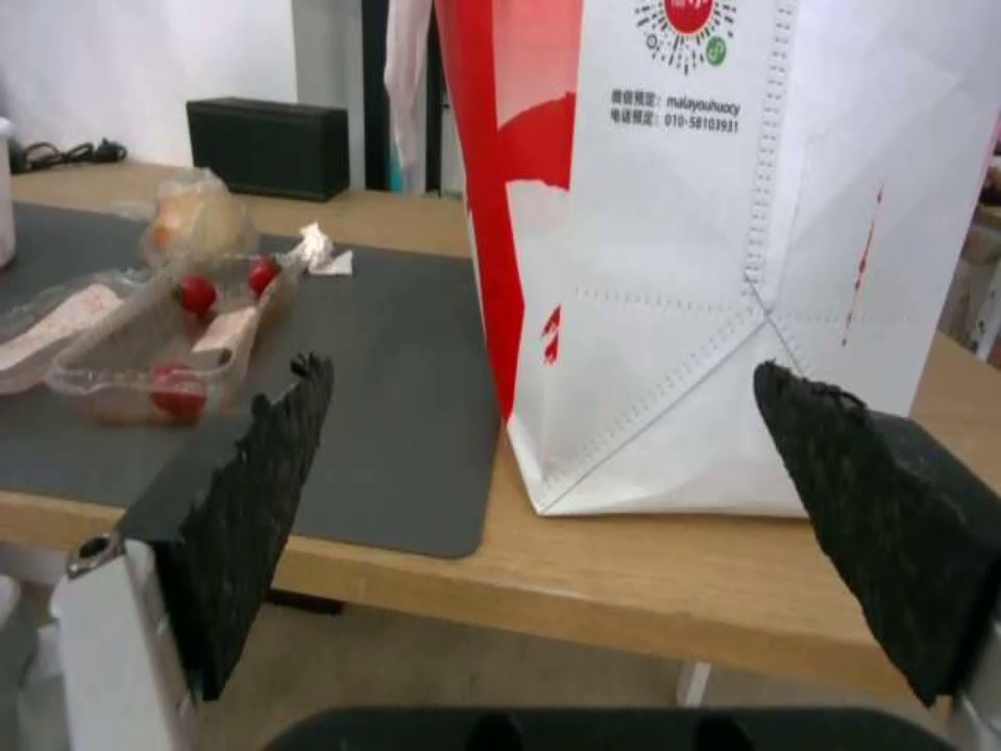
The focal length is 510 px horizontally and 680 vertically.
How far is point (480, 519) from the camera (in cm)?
27.8
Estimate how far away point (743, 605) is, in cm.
24.7
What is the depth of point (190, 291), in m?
0.426
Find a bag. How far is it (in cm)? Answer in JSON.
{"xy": [717, 186], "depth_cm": 23.3}
